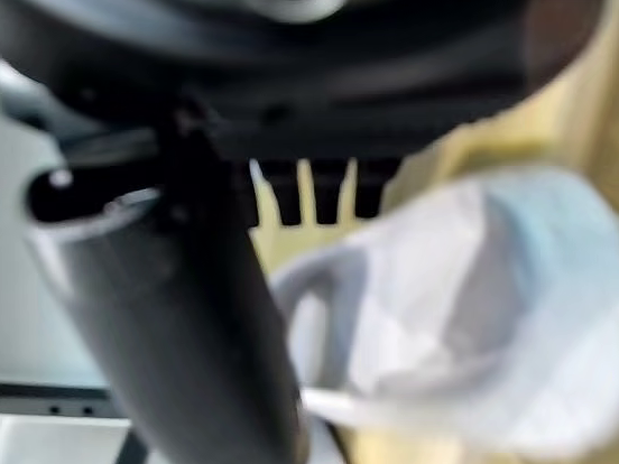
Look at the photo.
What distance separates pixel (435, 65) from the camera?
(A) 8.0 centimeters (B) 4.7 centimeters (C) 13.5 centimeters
(B) 4.7 centimeters
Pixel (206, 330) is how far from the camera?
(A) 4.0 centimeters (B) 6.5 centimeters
(B) 6.5 centimeters
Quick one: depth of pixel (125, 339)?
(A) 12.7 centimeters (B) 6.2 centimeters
(B) 6.2 centimeters
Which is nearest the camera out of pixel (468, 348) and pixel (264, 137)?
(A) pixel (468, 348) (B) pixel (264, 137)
(B) pixel (264, 137)
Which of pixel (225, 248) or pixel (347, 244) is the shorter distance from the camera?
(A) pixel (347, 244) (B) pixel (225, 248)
(B) pixel (225, 248)
